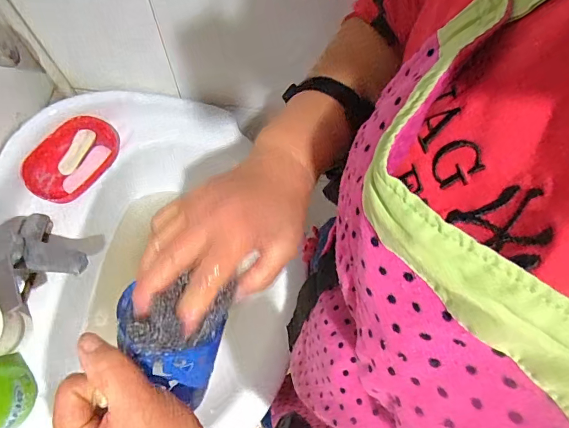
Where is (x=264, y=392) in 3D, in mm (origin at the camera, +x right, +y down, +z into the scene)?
(-28, 228, 561)

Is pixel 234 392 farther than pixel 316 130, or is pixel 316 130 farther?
pixel 234 392

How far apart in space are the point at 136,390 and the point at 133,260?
19.99 inches

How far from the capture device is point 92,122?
647 millimetres

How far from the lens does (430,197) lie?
0.690ft

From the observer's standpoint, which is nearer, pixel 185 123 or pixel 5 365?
pixel 5 365

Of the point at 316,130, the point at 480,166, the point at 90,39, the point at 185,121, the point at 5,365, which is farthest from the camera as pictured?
the point at 185,121

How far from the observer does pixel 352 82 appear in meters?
0.354

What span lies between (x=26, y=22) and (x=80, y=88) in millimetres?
143

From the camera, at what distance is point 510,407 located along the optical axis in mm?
166

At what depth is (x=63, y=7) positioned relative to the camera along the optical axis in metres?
0.528

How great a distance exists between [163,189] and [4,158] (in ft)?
0.802

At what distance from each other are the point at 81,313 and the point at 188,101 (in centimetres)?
37.5

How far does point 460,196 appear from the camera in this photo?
0.199 meters

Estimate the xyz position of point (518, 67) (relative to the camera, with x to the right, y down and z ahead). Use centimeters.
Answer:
(9.9, -6.3, 18.5)

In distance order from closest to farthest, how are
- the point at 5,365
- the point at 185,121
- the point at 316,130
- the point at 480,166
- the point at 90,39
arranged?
1. the point at 480,166
2. the point at 316,130
3. the point at 5,365
4. the point at 90,39
5. the point at 185,121

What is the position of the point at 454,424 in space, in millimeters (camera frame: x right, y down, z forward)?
(69, 86, 186)

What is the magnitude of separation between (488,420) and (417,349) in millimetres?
33

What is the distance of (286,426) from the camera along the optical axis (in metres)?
0.316

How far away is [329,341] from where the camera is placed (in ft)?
1.109

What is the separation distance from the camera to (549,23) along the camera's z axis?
179 millimetres

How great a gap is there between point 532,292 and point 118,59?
2.160ft

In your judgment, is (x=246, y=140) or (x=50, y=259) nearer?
(x=50, y=259)
